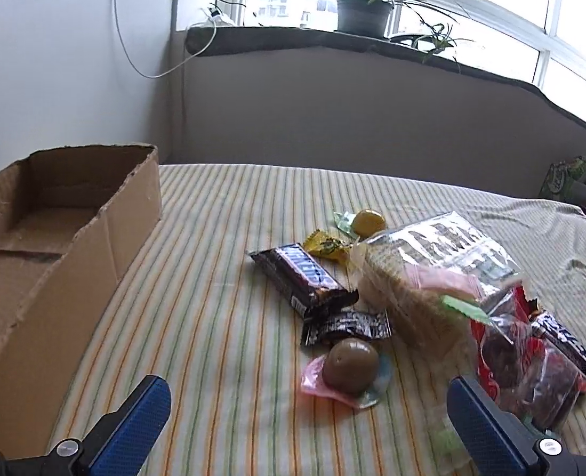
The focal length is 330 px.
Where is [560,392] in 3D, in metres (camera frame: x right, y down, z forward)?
(0.136, 0.073, 0.111)

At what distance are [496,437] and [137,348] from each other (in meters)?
0.169

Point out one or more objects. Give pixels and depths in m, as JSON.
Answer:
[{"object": "green wrapper", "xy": [449, 442], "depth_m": 0.122}]

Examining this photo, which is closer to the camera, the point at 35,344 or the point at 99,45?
the point at 35,344

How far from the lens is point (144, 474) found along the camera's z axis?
10.1cm

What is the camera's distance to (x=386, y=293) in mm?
181

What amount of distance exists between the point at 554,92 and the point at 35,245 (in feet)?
7.202

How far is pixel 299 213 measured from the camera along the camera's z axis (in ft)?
0.962

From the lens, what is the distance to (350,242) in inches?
10.30

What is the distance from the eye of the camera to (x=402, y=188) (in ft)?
1.195

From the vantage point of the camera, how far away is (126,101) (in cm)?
49.6

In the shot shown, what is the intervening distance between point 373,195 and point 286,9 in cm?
132.2

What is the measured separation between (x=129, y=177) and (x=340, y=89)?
63.3cm

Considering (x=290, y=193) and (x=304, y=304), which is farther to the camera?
(x=290, y=193)

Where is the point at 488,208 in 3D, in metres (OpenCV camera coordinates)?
(0.241, -0.044, 0.356)

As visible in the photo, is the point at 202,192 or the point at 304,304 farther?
the point at 202,192

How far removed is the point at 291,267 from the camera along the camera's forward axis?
7.89 inches

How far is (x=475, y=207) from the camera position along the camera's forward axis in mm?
353
